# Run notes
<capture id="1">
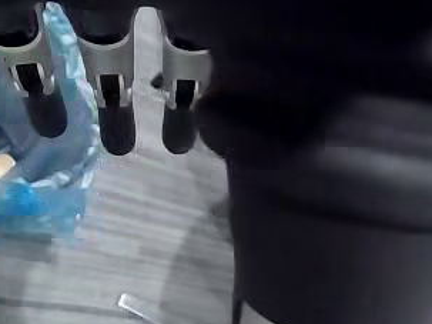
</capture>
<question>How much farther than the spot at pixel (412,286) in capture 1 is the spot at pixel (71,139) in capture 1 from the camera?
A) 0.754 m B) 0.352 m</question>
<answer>B</answer>
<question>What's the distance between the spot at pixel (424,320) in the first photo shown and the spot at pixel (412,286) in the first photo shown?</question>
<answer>0.009 m</answer>
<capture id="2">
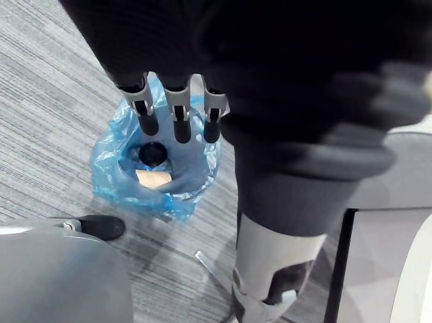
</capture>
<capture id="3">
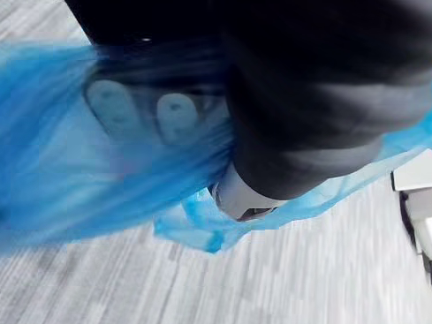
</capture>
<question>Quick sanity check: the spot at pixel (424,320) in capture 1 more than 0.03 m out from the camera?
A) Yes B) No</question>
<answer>A</answer>
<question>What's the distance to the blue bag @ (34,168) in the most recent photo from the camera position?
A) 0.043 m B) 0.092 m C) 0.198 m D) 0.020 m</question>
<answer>B</answer>
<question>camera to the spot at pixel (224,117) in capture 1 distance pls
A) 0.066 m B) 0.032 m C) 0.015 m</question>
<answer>A</answer>
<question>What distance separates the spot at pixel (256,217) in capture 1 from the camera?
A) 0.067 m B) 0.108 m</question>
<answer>A</answer>
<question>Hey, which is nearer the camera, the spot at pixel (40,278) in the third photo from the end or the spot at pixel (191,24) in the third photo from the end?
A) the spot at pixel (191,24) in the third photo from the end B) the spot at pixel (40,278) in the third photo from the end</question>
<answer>A</answer>
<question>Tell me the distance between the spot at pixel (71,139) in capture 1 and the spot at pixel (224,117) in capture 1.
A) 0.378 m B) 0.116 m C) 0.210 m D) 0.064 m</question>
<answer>A</answer>
